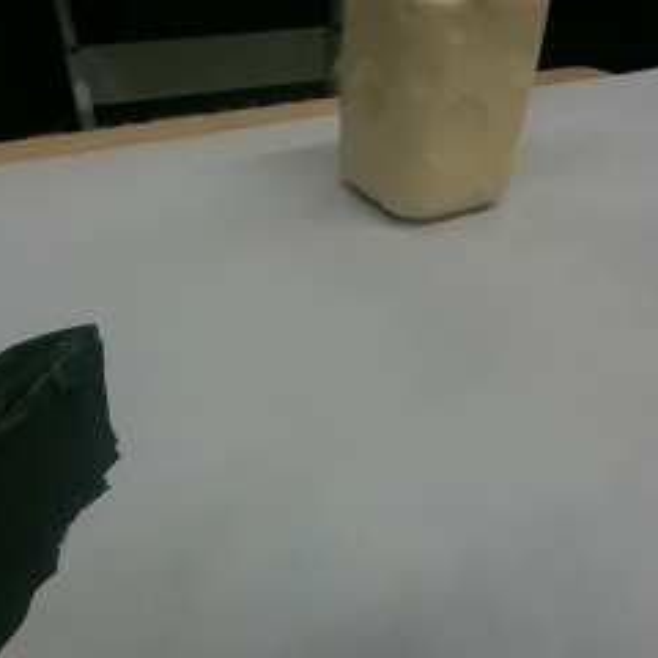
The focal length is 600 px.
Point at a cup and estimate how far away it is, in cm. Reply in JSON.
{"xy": [437, 105], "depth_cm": 28.3}
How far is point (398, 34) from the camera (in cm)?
27.2
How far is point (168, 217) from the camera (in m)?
0.323
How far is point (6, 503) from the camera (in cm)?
6.6
